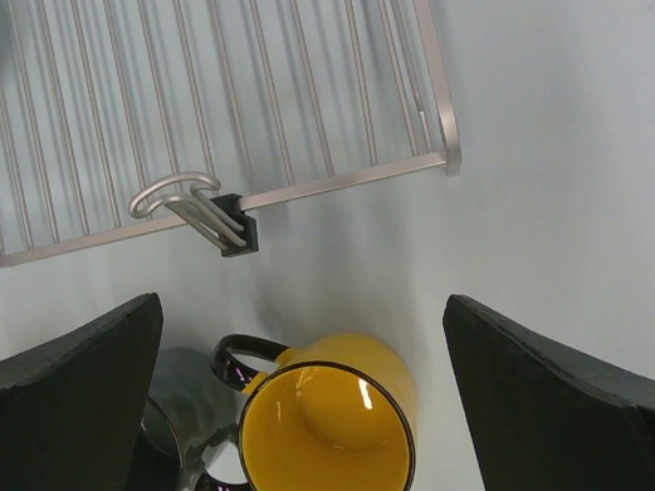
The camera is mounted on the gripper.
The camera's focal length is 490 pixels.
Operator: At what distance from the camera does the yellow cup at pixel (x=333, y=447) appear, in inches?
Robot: It's about 12.1 in away.
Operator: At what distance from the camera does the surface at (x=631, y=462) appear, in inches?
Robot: It's about 2.6 in away.
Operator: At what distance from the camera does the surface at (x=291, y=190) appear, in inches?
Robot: It's about 10.0 in away.
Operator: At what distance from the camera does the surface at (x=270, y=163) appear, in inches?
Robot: It's about 12.8 in away.
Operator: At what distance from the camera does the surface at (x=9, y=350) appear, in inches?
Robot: It's about 15.0 in away.
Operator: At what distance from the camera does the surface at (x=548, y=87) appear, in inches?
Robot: It's about 11.2 in away.
